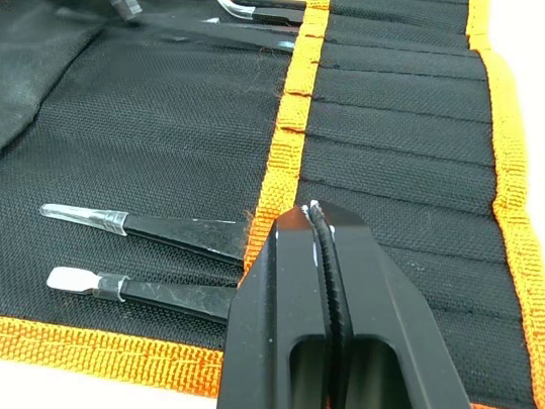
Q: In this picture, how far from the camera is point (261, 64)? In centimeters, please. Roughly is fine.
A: Its depth is about 15 centimeters.
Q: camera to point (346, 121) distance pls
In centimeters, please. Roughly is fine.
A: It's about 13 centimeters away.
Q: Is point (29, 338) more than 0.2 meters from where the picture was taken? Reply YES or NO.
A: NO.
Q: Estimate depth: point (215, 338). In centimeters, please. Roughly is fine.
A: I'd say 9 centimeters.
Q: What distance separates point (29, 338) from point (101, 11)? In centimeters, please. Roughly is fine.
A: Roughly 12 centimeters.
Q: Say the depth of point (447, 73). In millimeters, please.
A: I'd say 143 millimeters.
